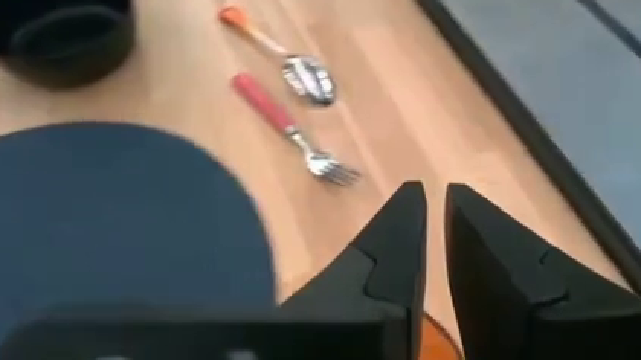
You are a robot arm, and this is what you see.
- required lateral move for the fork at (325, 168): left
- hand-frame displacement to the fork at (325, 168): 73 mm to the left, then 156 mm down, then 350 mm forward
